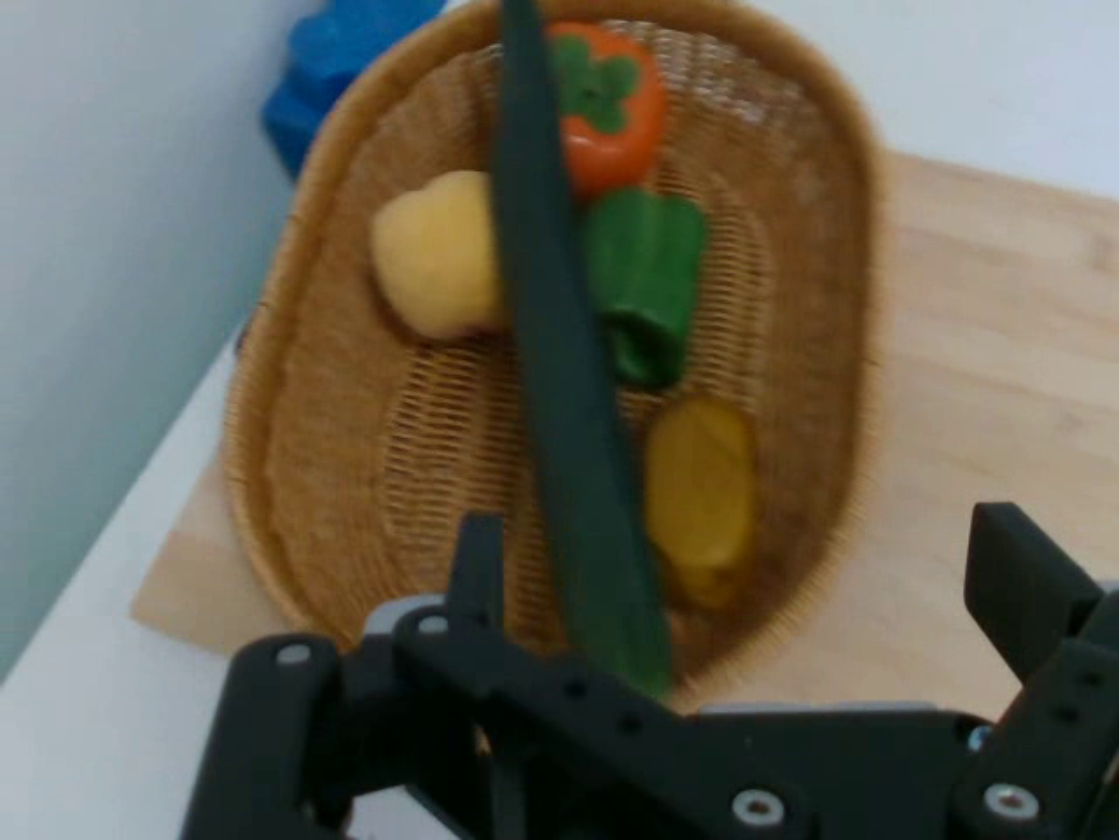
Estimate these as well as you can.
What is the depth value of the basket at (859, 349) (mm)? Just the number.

438

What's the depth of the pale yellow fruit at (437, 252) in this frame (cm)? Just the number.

46.3

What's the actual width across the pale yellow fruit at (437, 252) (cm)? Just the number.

5.6

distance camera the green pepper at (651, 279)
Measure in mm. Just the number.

460

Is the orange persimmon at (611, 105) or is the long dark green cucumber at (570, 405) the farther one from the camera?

orange persimmon

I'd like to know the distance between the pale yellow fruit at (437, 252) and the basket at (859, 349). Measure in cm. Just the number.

18.4

